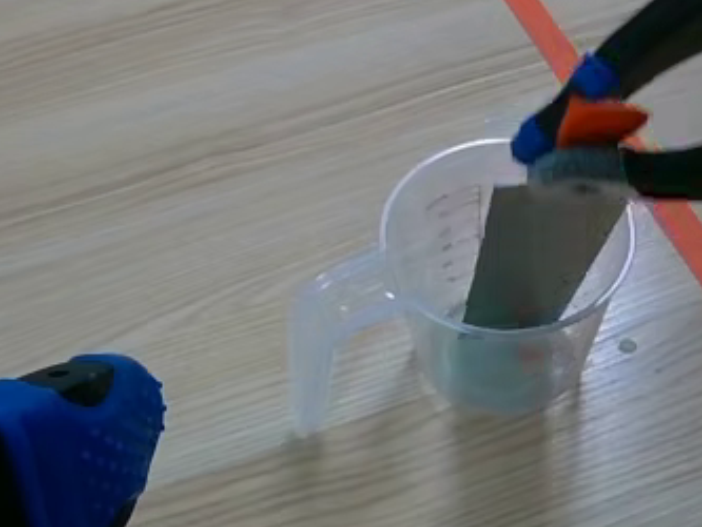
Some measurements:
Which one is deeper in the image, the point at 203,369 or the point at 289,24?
point at 289,24

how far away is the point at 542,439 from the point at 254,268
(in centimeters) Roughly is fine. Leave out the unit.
16

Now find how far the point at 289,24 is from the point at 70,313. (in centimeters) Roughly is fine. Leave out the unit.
23

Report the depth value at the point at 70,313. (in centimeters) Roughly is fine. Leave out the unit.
41

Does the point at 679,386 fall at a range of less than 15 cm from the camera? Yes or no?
no

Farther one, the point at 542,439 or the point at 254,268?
point at 254,268

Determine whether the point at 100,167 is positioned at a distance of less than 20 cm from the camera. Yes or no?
no

